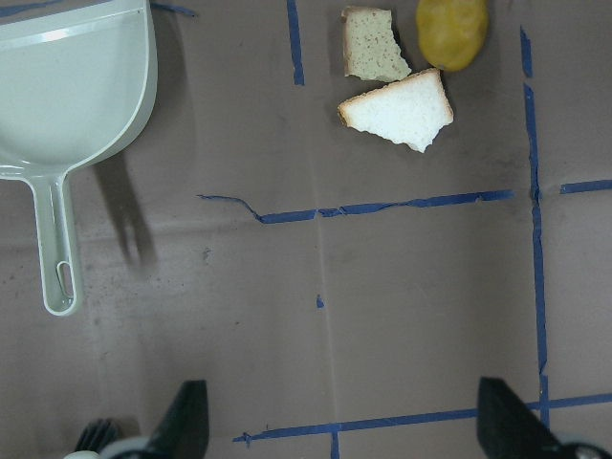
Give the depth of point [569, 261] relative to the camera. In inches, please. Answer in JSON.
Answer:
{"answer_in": 18.9}
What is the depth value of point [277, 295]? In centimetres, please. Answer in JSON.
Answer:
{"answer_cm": 48.1}
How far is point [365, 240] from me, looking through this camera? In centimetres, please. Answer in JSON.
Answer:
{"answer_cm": 47.6}
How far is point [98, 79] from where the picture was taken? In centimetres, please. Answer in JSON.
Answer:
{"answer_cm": 45.4}
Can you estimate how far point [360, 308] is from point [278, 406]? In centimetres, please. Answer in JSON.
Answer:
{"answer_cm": 14.2}
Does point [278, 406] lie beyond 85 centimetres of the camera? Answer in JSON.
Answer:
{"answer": false}
